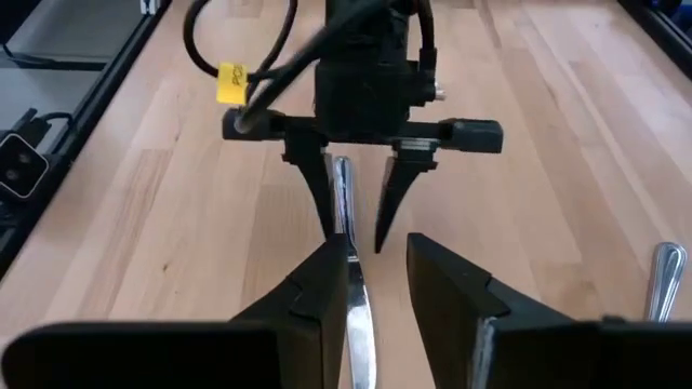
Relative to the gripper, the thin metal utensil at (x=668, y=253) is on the right.
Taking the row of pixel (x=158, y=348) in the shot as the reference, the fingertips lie above it.
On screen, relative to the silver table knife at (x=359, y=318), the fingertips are higher.
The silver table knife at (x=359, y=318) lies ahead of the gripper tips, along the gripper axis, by 11.5 cm.
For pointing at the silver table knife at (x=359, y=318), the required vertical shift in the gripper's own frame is down.
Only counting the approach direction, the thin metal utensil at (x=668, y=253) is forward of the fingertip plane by 16.7 cm.
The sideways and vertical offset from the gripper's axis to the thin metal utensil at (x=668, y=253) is 26.6 cm to the right and 9.9 cm down.
